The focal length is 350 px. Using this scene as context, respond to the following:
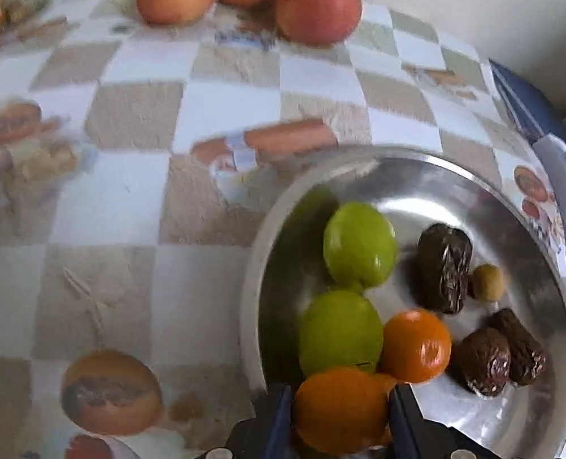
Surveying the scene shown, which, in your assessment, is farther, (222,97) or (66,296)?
(222,97)

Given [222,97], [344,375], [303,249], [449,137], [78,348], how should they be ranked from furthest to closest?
[449,137] → [222,97] → [303,249] → [78,348] → [344,375]

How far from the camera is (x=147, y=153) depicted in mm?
198

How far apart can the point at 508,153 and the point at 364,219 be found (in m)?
0.220

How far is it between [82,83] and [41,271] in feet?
0.470

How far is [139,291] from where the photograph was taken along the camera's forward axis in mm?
161

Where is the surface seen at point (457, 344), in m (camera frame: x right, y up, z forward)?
(0.109, -0.069, 0.188)

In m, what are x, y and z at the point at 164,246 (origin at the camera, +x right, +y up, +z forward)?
(-0.063, -0.007, 0.176)

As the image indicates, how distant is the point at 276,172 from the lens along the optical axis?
0.694 feet

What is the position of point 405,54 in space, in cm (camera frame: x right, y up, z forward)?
(12.6, 20.5, 34.0)

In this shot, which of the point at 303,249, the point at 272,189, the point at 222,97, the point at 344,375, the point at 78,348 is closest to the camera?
the point at 344,375

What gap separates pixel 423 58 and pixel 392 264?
0.985 ft

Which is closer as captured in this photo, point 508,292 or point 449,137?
point 508,292

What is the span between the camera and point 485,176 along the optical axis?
10.22 inches

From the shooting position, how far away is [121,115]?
0.205 m

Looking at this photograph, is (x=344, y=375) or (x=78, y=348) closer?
(x=344, y=375)

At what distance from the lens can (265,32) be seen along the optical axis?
11.38 inches

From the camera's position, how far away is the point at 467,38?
1.360 feet

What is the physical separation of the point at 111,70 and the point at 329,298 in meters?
0.228

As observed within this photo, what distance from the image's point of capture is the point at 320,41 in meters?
0.279

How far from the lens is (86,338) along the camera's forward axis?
14.4 cm

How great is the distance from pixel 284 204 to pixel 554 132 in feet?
1.596

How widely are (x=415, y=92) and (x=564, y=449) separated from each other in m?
0.339
